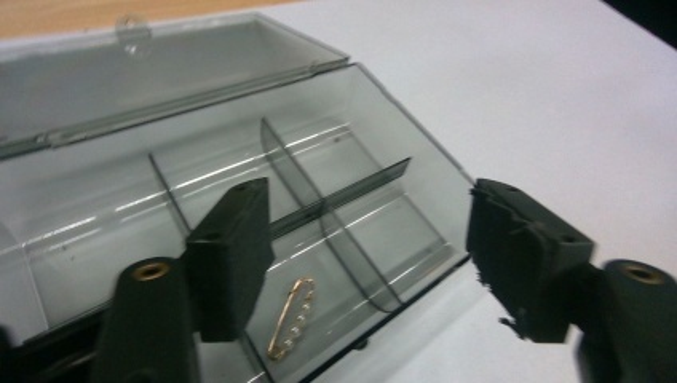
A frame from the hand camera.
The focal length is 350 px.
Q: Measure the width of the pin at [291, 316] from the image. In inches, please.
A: 0.5 in
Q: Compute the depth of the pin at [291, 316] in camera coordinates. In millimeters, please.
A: 157 mm
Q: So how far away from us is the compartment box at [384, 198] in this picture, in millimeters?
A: 206 mm
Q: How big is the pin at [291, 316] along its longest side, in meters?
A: 0.038 m
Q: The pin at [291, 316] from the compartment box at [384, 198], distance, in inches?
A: 3.4 in
